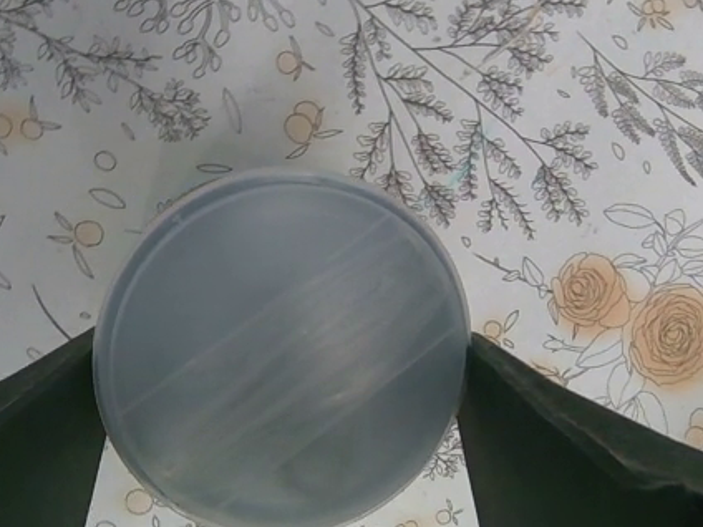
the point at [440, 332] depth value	5.2 inches
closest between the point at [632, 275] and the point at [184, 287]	the point at [184, 287]
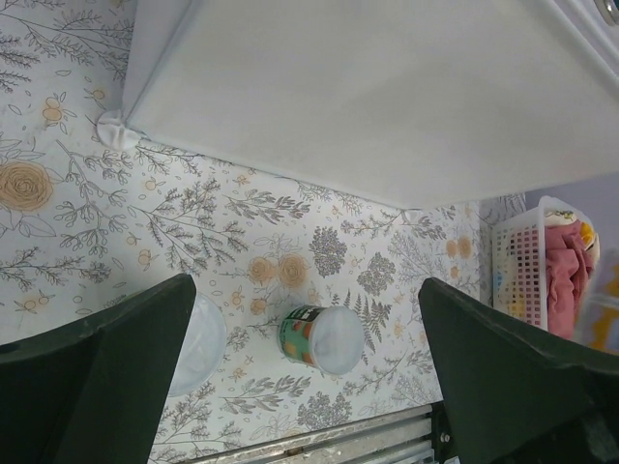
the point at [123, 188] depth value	13.2 inches
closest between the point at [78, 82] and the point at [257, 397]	the point at [78, 82]
